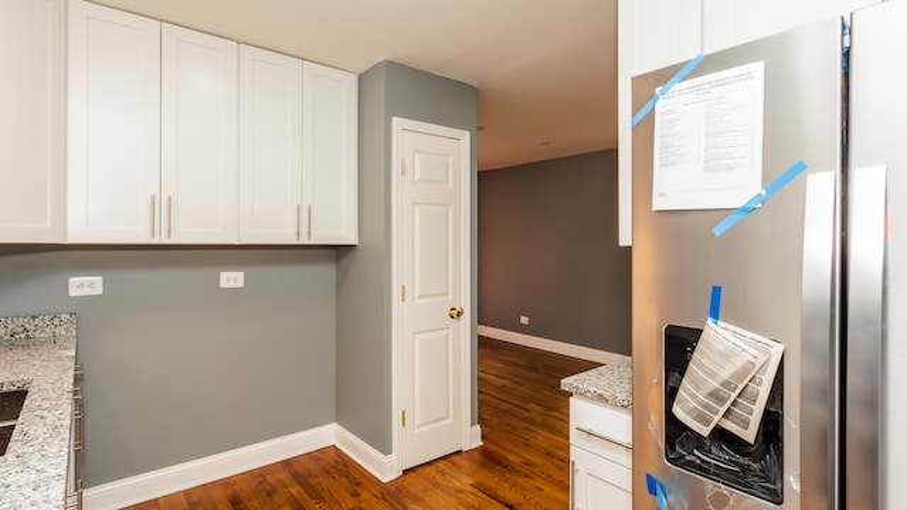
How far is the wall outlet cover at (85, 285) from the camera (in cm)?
233.0
